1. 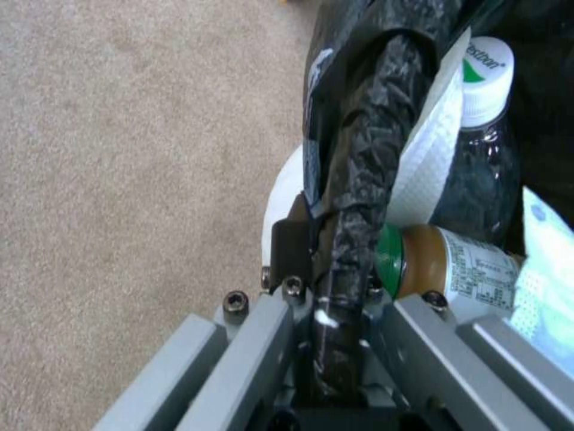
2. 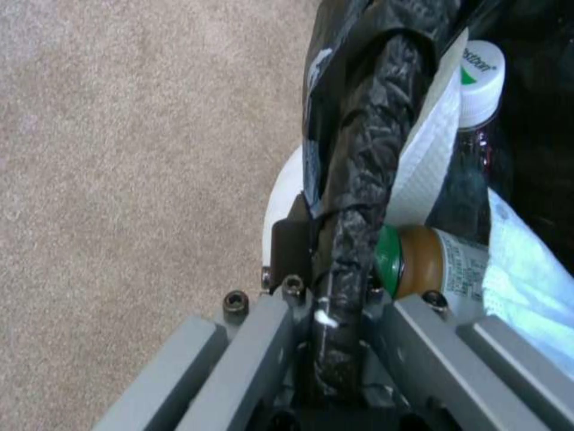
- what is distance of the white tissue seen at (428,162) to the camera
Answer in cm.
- 12.9 cm
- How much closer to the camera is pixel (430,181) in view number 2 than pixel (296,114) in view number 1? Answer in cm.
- 53.7 cm
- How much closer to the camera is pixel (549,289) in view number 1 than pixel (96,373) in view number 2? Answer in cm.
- 21.1 cm
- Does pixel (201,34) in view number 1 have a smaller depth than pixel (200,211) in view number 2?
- Nope
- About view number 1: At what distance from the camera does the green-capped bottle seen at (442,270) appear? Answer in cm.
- 13.8 cm
